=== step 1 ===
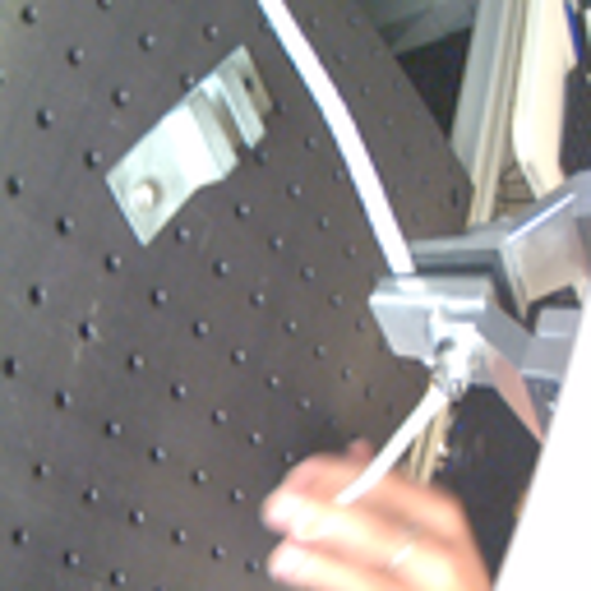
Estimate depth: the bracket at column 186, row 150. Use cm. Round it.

22 cm

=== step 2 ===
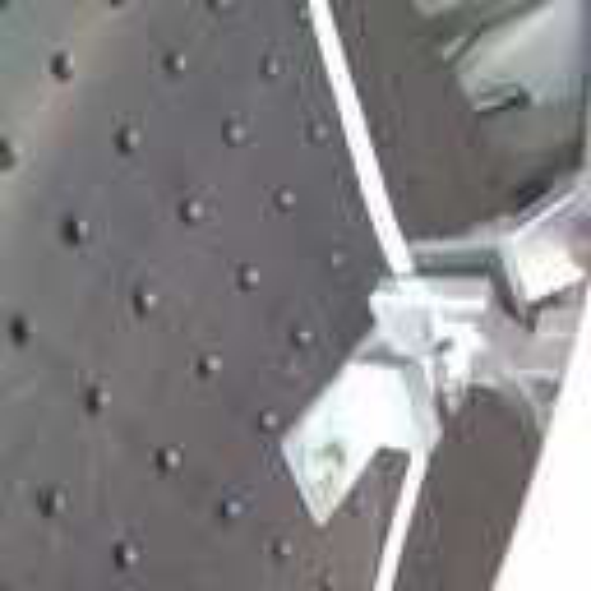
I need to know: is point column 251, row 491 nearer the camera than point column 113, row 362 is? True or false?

false

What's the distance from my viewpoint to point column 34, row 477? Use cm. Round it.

11 cm

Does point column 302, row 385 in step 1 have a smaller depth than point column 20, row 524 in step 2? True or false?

false

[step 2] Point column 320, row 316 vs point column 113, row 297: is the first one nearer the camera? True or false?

false

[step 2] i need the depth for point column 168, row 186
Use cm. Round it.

14 cm

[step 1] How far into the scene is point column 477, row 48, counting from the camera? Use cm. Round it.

47 cm

